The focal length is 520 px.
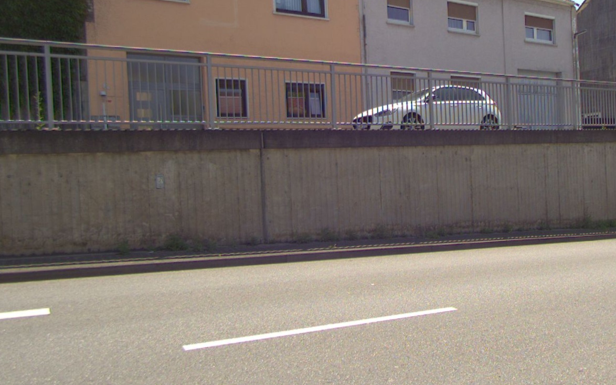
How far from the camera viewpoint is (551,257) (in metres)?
8.89

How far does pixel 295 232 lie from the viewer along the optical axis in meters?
9.93

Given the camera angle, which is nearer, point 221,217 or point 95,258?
point 95,258

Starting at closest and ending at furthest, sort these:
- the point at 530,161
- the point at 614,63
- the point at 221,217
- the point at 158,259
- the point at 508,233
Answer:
the point at 158,259
the point at 221,217
the point at 508,233
the point at 530,161
the point at 614,63

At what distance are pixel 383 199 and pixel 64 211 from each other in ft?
19.0

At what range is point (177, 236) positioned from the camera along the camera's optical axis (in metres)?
9.00

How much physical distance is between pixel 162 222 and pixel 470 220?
6.82 m

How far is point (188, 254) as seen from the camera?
8.25 m

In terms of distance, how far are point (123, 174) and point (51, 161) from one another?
1.00 meters

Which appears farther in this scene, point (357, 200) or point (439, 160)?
point (439, 160)

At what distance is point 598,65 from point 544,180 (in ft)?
88.1

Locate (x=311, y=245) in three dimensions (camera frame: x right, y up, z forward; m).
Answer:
(0.08, -0.91, 9.33)

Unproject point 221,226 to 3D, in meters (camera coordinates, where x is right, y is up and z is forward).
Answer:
(-1.50, -0.56, 9.32)

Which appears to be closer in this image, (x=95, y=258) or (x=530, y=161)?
(x=95, y=258)

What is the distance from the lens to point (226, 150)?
9317 millimetres

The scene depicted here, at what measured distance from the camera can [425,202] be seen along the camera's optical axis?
11178mm

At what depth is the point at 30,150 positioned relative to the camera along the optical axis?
8038mm

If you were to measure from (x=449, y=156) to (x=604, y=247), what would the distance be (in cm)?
367

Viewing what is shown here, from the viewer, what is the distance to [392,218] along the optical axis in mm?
10810

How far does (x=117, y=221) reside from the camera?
340 inches

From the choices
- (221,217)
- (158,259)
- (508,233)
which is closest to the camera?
(158,259)

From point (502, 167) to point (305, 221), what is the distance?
534 cm

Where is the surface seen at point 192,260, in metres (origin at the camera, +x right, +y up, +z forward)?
(-1.70, -0.97, 7.94)
